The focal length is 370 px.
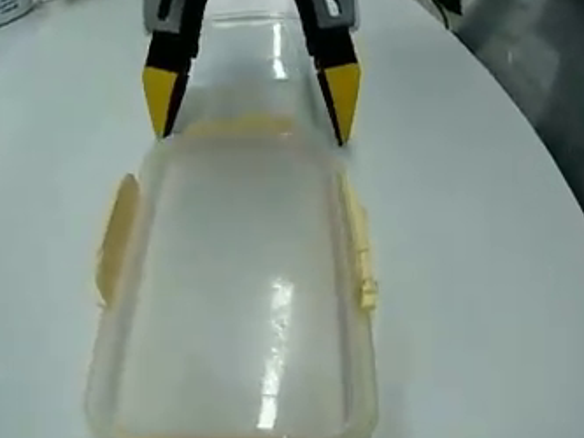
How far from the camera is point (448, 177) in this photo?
218 millimetres

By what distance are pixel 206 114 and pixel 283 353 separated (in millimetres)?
171

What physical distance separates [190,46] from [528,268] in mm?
224

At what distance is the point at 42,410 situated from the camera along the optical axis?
0.113m

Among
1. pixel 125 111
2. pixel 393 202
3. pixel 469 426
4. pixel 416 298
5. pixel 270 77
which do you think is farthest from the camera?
pixel 270 77

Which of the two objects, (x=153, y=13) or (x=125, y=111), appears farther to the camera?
(x=125, y=111)

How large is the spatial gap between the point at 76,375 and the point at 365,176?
180 mm

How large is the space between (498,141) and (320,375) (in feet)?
0.768

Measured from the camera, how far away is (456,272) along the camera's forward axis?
17.3cm

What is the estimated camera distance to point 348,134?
217 millimetres

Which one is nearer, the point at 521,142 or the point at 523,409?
the point at 523,409

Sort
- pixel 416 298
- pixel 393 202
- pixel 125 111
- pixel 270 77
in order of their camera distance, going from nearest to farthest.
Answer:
pixel 416 298 < pixel 393 202 < pixel 125 111 < pixel 270 77

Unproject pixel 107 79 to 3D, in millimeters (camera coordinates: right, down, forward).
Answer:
(-155, -134, 288)

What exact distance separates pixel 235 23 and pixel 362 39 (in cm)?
13.5

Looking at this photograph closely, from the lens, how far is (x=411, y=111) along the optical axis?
0.265m

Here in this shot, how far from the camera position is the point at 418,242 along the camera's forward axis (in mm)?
182

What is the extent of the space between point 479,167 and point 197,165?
0.183 meters

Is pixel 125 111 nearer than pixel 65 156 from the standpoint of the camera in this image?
No

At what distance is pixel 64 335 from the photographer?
13.6 cm

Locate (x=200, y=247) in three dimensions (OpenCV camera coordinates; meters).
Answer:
(-0.042, 0.013, 0.170)

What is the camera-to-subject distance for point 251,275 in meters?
0.161

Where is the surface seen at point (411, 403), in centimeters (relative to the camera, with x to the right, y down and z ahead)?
(5.1, 7.0, 13.0)

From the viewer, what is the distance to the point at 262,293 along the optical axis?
6.15 inches
